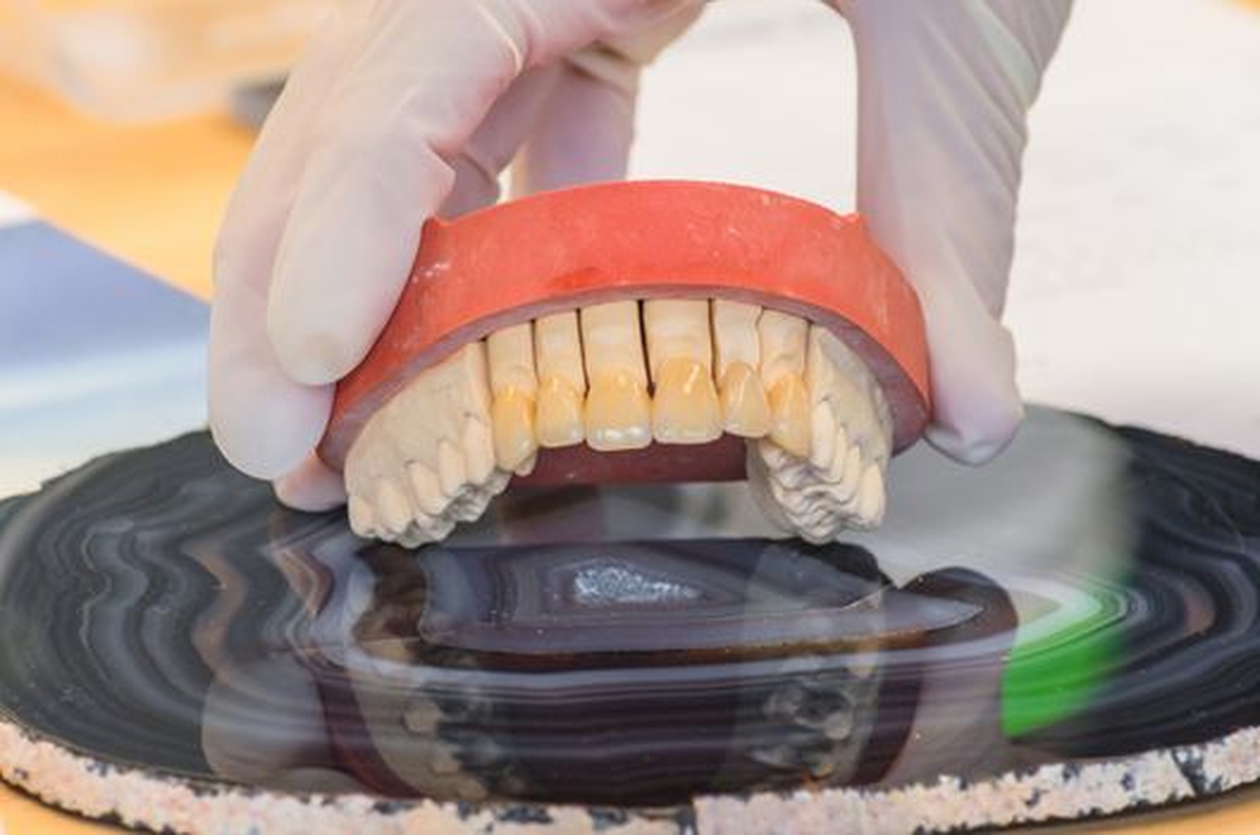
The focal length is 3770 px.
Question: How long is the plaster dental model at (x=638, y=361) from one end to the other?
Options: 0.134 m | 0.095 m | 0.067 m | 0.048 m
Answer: 0.067 m

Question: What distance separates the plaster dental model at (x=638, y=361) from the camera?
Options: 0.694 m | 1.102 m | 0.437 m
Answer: 0.437 m

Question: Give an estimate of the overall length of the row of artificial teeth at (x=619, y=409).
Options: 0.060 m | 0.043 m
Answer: 0.060 m

